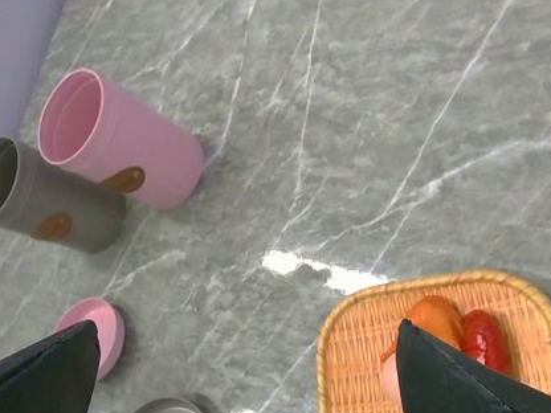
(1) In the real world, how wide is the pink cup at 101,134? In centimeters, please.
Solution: 9.6
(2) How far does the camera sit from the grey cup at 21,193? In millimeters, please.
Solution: 571
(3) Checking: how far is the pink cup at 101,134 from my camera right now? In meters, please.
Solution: 0.514
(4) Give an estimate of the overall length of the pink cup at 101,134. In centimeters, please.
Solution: 18.5
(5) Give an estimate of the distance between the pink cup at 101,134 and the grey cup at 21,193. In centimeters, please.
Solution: 13.1
